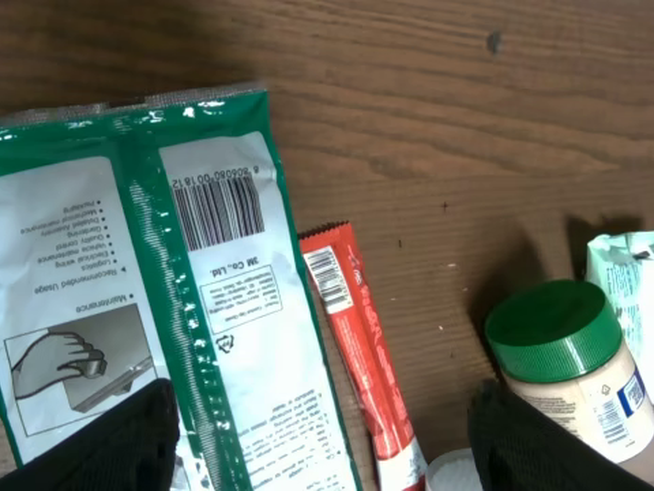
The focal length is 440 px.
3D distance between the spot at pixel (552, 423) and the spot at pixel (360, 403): 0.17 m
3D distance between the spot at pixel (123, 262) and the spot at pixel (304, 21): 0.15 m
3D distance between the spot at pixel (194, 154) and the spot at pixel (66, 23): 0.08 m
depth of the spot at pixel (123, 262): 0.18 m
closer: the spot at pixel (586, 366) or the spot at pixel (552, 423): The spot at pixel (552, 423)
